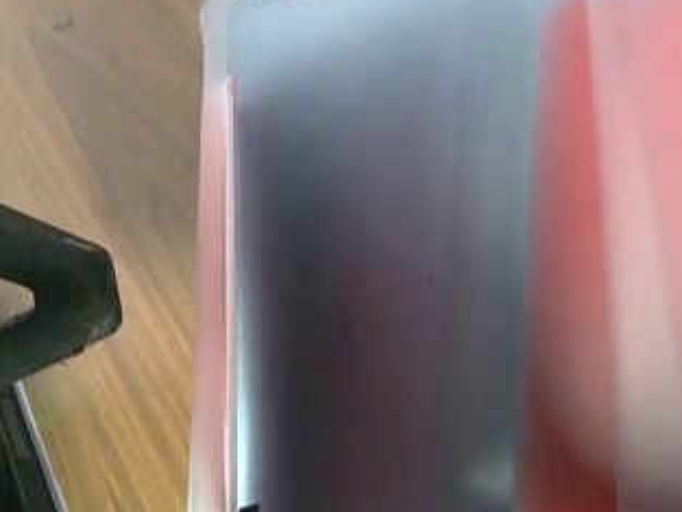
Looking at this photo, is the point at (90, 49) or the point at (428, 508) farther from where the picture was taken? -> The point at (90, 49) is the farther one.
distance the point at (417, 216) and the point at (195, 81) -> ~8 cm
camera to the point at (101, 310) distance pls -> Approximately 14 cm.
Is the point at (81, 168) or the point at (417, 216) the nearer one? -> The point at (417, 216) is closer to the camera.
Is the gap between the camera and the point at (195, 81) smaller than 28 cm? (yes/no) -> Yes.
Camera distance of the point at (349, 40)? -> That's 12 cm.
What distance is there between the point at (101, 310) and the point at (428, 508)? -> It comes to 6 cm.
